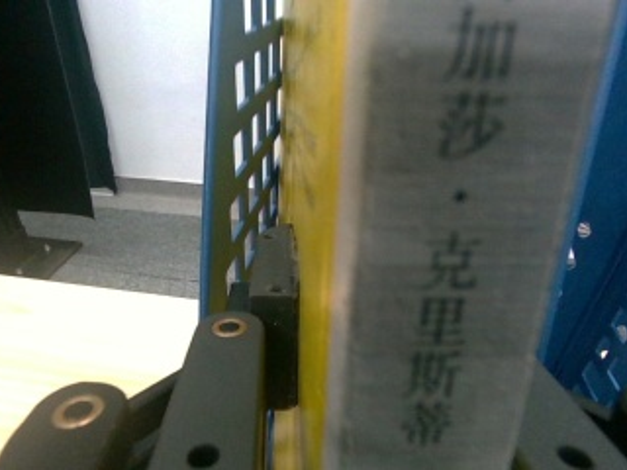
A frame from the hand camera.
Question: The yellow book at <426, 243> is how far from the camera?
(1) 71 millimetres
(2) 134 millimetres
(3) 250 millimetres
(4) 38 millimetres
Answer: 4

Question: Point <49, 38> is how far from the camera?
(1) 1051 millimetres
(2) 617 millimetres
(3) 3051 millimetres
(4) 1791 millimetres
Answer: 1

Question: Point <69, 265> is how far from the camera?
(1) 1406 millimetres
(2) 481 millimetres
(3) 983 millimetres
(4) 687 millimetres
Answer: 1

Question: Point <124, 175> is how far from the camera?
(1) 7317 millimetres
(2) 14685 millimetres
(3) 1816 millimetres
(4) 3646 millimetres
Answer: 3

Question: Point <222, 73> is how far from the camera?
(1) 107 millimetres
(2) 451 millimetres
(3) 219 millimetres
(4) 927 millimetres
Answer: 1

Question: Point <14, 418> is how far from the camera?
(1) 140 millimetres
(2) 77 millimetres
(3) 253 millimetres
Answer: 3

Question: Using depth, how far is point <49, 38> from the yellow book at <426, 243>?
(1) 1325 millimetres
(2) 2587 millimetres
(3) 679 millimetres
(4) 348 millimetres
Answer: 1

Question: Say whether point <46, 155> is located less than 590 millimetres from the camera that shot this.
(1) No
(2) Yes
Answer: 1

